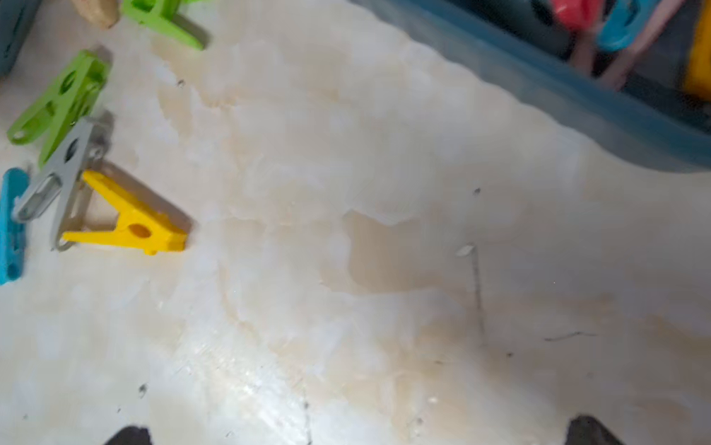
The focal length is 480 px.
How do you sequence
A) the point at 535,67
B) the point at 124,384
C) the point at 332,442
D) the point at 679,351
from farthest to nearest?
the point at 124,384, the point at 332,442, the point at 679,351, the point at 535,67

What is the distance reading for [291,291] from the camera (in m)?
0.20

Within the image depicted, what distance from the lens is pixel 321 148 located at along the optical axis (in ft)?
0.65

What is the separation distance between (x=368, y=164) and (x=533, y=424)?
0.11m

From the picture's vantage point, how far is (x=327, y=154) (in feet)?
0.65

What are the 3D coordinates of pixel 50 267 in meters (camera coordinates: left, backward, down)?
(0.143, -0.227, 0.019)

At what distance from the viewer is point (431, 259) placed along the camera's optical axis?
185mm

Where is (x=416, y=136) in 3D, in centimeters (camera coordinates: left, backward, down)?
(-2.5, -19.0, -3.3)

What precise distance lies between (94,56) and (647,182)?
241mm

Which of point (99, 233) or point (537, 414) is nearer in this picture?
point (537, 414)

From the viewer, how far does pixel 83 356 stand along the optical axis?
218mm

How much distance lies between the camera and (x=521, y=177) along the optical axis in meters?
0.18

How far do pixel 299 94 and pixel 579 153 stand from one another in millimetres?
115

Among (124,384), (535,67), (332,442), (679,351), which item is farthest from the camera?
(124,384)

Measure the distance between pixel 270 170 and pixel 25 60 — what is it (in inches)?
5.94

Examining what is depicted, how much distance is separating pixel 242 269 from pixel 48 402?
10.7cm

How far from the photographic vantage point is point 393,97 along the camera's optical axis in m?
0.19

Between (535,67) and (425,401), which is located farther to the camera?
(425,401)

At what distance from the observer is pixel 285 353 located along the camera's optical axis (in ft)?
0.64

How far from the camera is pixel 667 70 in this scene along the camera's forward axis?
0.17 meters

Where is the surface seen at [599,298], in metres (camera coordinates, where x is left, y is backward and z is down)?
(-0.086, -0.169, 0.024)

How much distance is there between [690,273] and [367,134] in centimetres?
12.5

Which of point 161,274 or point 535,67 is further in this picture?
point 161,274
